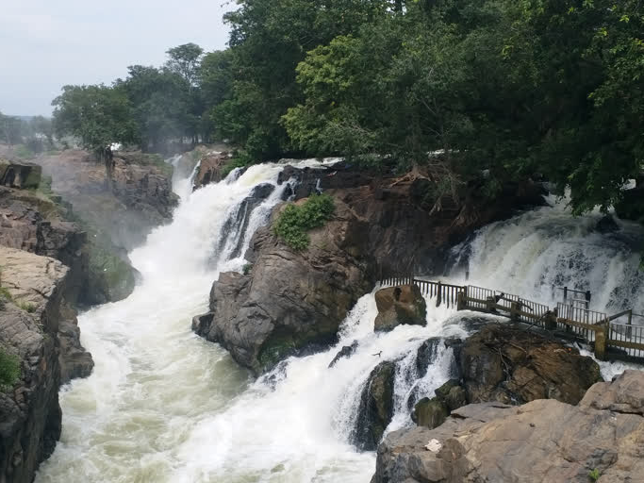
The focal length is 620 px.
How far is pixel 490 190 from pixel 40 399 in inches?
630

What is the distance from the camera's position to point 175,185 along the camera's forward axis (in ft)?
170

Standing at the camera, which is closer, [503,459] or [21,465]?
[503,459]

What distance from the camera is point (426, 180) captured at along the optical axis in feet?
86.1

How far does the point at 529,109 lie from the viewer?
22.1 metres

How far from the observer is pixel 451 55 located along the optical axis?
21.8 meters

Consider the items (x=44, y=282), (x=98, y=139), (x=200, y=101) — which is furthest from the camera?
(x=200, y=101)

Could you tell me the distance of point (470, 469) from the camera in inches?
416

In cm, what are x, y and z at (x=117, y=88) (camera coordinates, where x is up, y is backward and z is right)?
(1543, -6227, -2060)

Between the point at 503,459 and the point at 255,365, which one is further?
the point at 255,365

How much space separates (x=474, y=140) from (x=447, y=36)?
432 cm

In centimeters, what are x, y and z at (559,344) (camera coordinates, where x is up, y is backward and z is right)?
(-265, -1589, 611)

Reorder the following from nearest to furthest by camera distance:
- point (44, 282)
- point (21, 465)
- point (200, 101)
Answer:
point (21, 465) < point (44, 282) < point (200, 101)

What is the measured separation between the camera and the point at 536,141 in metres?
22.6

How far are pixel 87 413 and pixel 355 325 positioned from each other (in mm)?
9435

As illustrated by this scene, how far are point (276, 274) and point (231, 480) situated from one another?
8.53m

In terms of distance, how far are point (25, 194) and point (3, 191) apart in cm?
126

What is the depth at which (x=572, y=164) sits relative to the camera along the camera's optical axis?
1828 centimetres

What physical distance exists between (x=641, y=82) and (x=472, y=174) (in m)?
9.14

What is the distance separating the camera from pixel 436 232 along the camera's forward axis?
25137 mm

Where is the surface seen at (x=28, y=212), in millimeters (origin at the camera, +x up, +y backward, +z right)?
(1176, -25291, -11989)

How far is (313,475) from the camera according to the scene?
629 inches

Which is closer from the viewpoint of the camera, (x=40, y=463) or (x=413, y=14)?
(x=40, y=463)
